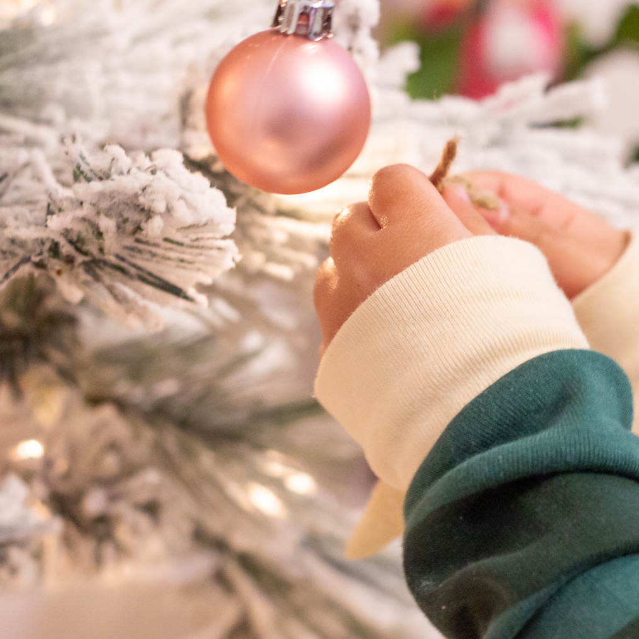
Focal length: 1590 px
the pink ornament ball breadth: 5 centimetres
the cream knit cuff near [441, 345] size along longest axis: 8 centimetres
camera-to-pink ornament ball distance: 49 centimetres
